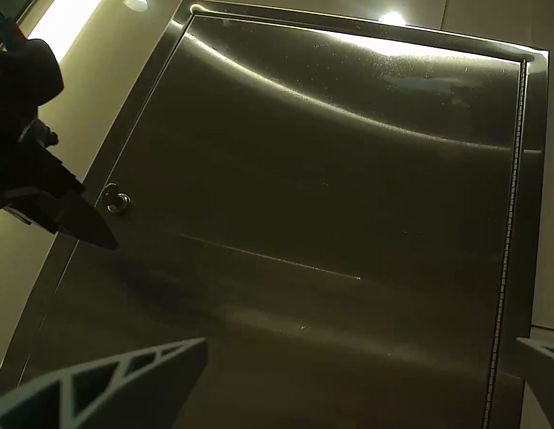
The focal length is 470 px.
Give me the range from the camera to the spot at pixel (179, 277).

~0.420 m

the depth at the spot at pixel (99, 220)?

~0.350 m

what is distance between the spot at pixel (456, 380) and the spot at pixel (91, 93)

~0.483 m

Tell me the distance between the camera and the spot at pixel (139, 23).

~0.578 m

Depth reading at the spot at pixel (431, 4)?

~0.514 m

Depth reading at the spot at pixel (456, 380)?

~0.339 m

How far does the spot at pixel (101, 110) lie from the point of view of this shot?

~0.526 m

